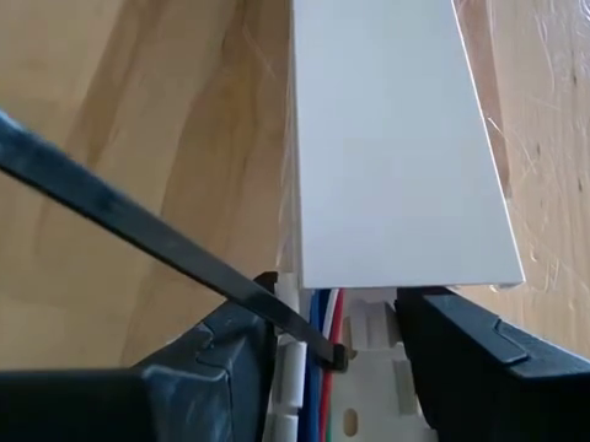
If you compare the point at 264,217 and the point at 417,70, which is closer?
the point at 417,70

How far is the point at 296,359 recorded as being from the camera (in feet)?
0.296

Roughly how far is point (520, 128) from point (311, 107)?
0.331 feet

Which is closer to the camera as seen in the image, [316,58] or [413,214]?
[413,214]

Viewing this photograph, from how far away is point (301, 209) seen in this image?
0.307ft

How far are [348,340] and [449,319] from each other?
0.036 m

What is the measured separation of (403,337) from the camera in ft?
0.313

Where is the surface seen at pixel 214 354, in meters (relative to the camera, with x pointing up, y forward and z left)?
(-0.021, 0.061, 0.012)

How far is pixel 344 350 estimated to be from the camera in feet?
0.331

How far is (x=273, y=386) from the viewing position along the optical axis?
0.292ft

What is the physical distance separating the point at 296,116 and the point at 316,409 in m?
0.075

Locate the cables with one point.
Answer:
(325,391)

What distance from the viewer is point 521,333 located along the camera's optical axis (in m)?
0.068

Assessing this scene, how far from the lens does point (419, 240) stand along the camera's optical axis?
9.0 centimetres

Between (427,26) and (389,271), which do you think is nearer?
(389,271)

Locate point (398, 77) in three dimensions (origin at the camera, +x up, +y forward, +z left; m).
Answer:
(0.040, 0.111, -0.029)

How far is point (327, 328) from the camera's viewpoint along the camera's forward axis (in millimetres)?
100

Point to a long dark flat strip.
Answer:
(95,195)

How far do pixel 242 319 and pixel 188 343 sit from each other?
12 millimetres
